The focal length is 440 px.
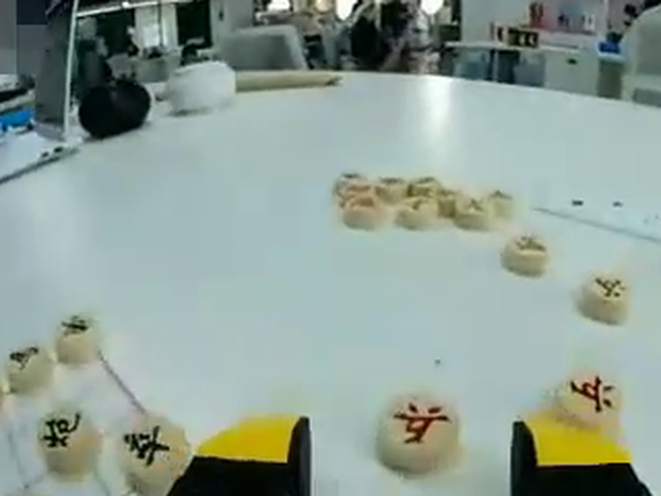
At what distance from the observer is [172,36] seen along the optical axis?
182.35 inches

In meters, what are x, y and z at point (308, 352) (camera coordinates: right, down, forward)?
(-0.010, 0.044, 0.184)

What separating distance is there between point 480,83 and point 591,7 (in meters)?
3.18

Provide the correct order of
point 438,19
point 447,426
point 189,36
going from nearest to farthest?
point 447,426 < point 438,19 < point 189,36

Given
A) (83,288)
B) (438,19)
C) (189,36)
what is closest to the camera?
(83,288)

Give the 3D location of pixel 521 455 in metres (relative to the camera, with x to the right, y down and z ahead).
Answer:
(0.045, 0.053, 0.093)

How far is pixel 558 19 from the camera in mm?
3037

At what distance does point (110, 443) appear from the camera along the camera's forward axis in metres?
0.14

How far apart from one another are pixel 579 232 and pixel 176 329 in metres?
0.24

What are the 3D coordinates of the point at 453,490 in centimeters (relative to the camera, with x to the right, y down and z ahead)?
(3.5, 7.6, 11.7)

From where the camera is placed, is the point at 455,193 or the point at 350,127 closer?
the point at 455,193

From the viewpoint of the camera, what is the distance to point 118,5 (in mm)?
4532

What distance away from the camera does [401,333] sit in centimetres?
18.9

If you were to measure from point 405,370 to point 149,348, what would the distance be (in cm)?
11.9

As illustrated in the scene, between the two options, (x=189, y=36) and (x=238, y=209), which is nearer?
(x=238, y=209)

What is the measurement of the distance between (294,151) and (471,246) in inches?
10.66

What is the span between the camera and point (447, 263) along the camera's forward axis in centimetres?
23.5

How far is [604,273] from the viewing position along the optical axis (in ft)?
0.61

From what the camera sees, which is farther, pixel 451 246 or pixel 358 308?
pixel 451 246

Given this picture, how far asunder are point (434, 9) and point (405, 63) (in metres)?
0.78

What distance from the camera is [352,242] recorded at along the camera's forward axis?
26.7 cm

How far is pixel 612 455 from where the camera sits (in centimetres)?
7.5

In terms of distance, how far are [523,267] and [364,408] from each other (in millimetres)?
122
